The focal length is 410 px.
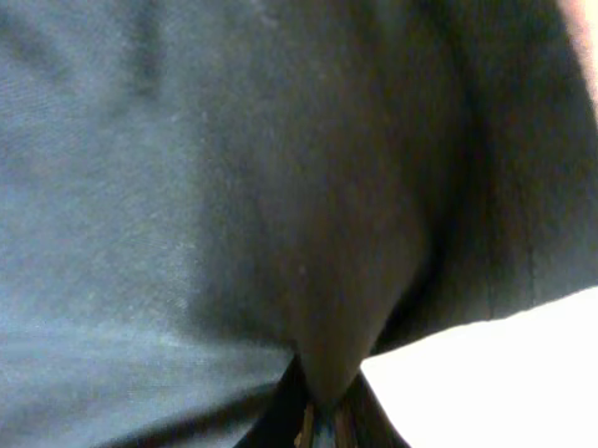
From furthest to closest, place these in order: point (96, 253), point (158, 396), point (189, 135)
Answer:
point (158, 396), point (96, 253), point (189, 135)

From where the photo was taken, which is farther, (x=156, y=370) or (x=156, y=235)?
(x=156, y=370)

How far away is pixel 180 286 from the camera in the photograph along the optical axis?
118mm

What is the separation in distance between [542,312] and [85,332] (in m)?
0.136

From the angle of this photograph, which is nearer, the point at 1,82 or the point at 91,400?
the point at 1,82

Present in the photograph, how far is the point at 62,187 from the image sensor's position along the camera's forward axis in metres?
0.116

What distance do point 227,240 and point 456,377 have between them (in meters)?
0.076

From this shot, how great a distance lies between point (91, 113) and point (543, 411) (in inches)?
5.88

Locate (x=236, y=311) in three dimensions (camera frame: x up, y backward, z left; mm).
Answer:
(-25, -118, 18)

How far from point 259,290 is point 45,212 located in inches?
2.61

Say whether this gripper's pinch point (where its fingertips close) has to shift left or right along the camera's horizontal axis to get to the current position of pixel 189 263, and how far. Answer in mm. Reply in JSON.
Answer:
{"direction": "left", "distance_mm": 36}

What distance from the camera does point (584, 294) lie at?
0.092 metres

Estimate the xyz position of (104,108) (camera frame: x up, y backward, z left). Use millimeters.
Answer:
(29, -103, 48)

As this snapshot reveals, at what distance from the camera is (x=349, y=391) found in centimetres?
6.9

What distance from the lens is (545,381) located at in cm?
10.8

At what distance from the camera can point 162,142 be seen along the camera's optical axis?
0.339ft

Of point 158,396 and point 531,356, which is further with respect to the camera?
point 158,396

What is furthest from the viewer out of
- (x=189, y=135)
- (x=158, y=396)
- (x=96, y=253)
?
(x=158, y=396)

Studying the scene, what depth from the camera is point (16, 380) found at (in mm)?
155

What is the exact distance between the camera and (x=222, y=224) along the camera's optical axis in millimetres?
108

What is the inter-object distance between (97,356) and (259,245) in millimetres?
77

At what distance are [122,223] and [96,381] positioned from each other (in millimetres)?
68

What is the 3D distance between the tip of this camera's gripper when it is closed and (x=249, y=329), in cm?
3.2

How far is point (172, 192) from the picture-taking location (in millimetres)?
108

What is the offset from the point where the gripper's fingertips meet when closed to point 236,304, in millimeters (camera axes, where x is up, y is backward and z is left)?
(11, -22, 23)

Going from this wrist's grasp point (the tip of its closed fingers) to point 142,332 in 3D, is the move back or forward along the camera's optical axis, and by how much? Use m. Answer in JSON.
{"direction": "forward", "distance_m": 0.034}

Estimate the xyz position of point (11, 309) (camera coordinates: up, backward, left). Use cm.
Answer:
(-2.7, -13.5, 9.2)
